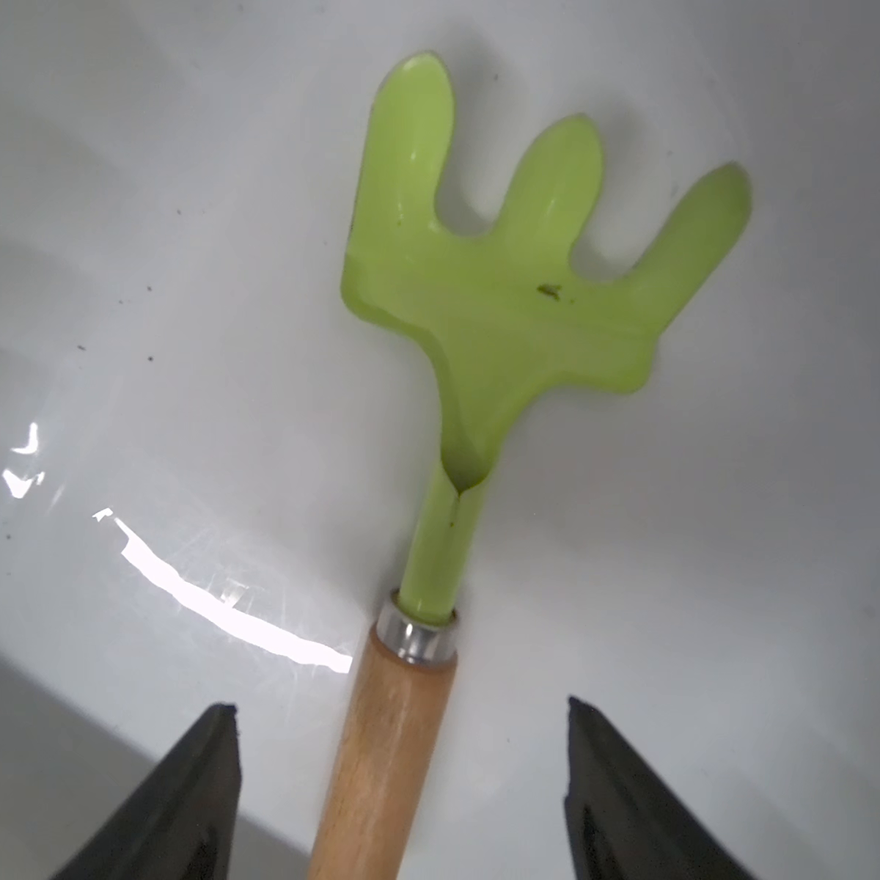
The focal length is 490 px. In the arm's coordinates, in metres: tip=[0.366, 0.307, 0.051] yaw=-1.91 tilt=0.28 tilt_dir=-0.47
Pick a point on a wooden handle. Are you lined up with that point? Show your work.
Wooden handle: at (400, 691)
Going straight down, the gripper lands at: (396, 656)
Offset right in the picture ≈ 0.000 m
Offset up in the picture ≈ -0.007 m
Picture right, in the arm's axes = (cos(yaw), sin(yaw)) = (cos(-1.91), sin(-1.91)) = (-0.333, -0.943)
Picture up, in the arm's axes = (-sin(yaw), cos(yaw)) = (0.943, -0.333)
Move = offset right · picture right + offset up · picture up = 0.000 · (-0.333, -0.943) + (-0.007) · (0.943, -0.333) = (-0.007, 0.002) m
Target = tip + move = (0.366, 0.307) + (-0.007, 0.002) = (0.359, 0.309) m
Length of the move = √((-0.007)² + 0.002²) = 0.007 m
Lined up (within 0.02 m)? 0.007 < 0.02, so yes
